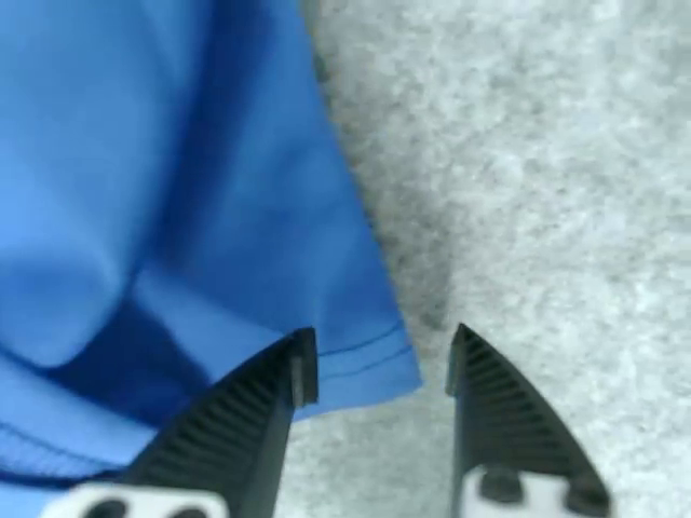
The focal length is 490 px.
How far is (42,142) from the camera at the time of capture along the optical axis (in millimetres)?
106

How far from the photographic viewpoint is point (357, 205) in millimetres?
116

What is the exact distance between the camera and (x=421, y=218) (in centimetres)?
11.8

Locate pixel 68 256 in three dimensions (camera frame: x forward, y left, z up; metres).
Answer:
(0.117, 0.066, 0.001)

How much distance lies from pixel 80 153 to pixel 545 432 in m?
0.110

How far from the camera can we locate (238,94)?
0.344ft

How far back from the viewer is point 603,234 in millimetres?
121

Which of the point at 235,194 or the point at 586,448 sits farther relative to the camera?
the point at 586,448

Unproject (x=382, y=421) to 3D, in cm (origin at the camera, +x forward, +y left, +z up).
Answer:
(14.4, -1.1, -4.7)

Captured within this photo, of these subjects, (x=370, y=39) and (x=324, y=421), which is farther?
(x=324, y=421)

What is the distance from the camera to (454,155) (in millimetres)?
112

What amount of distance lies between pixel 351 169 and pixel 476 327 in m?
0.055

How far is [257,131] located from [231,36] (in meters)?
0.019

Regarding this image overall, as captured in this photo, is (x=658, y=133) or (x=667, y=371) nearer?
(x=658, y=133)

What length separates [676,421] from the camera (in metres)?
0.145

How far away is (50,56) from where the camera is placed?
9.9 centimetres

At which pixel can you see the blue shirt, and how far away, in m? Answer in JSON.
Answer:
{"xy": [162, 193], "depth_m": 0.112}

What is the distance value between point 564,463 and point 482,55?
0.081 m
